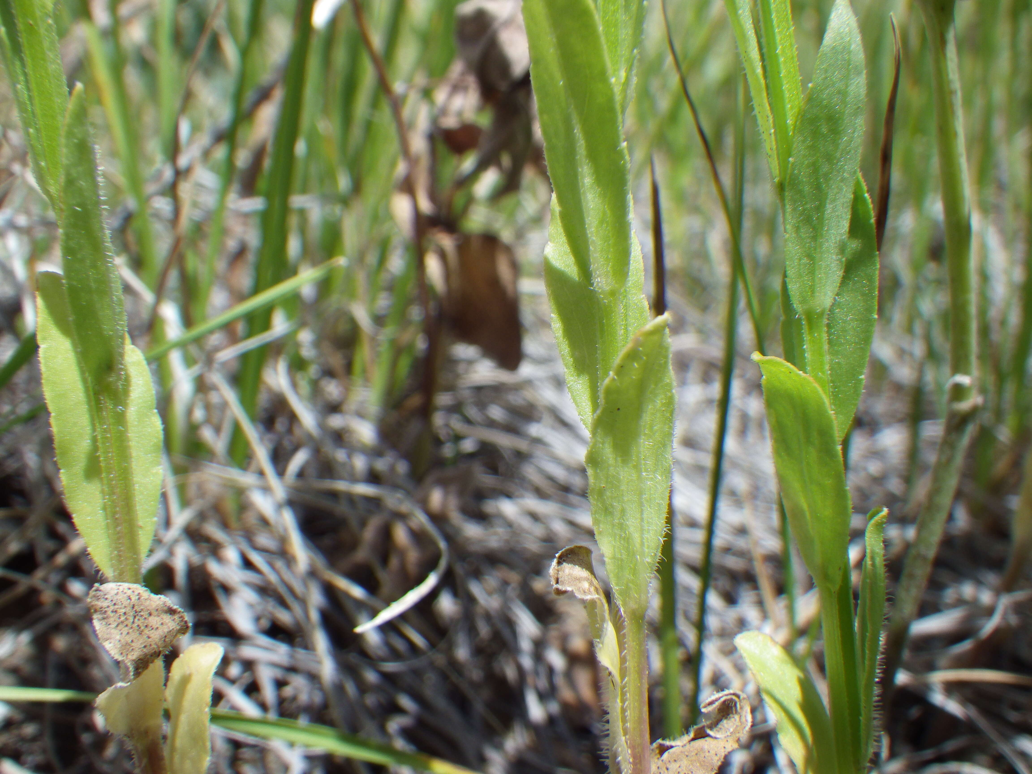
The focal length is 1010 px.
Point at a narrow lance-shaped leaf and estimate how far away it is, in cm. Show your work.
Location: (634, 463)
Opposite edges: (623, 610), (646, 325)
Apparent size = √((646 − 623)² + (610 − 325)²) = 286 px
True size ≈ 2.4 cm
Depth = focal length × true size / apparent size = 1010 × 2.4 / 286 = 8.5 cm
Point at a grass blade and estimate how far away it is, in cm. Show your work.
Location: (248, 308)
Opposite edges: (147, 357), (345, 260)
Apparent size = √((345 − 147)² + (357 − 260)²) = 220 px
True size ≈ 2.9 cm
Depth = focal length × true size / apparent size = 1010 × 2.9 / 220 = 13.3 cm
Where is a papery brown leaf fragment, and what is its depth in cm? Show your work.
Location: (482, 294)
Opposite edges: (462, 234), (509, 369)
Apparent size = √((509 − 462)² + (369 − 234)²) = 143 px
True size ≈ 2.3 cm
Depth = focal length × true size / apparent size = 1010 × 2.3 / 143 = 16.2 cm
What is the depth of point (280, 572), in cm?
15.6
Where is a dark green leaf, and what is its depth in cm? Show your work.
Location: (90, 256)
Opposite edges: (75, 87), (104, 388)
Apparent size = √((104 − 75)² + (388 − 87)²) = 302 px
True size ≈ 2.5 cm
Depth = focal length × true size / apparent size = 1010 × 2.5 / 302 = 8.4 cm
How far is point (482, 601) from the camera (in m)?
0.163
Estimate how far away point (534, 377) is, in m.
0.209
